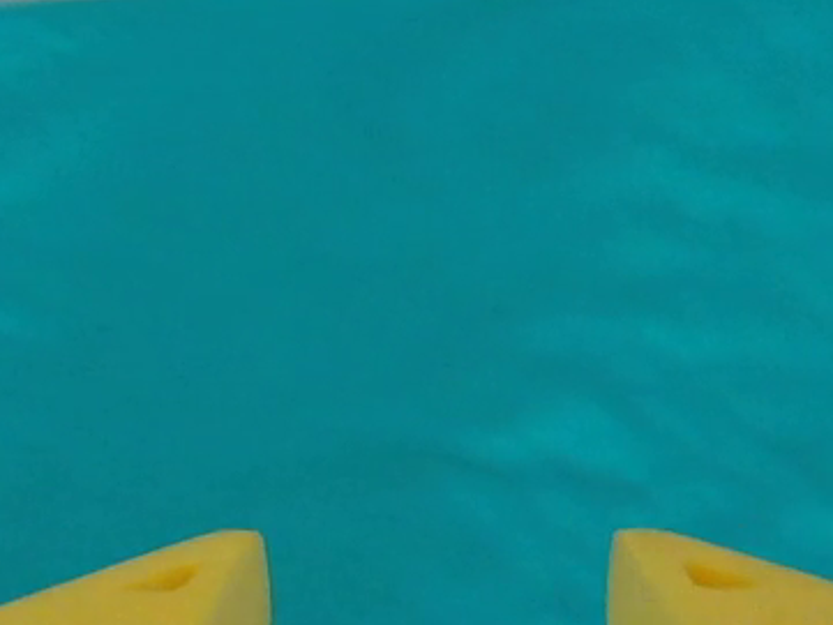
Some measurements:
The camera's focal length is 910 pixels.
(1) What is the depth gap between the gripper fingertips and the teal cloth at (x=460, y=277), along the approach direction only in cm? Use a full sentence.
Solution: The gripper's remaining advance to be level with the teal cloth at (x=460, y=277) is 15.1cm.
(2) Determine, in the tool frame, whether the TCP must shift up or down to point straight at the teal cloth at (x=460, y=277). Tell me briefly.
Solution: Move down.
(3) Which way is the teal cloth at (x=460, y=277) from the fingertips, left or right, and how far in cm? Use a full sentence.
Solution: The arm's lateral step to align the jaws with the teal cloth at (x=460, y=277) is 0.8cm right.
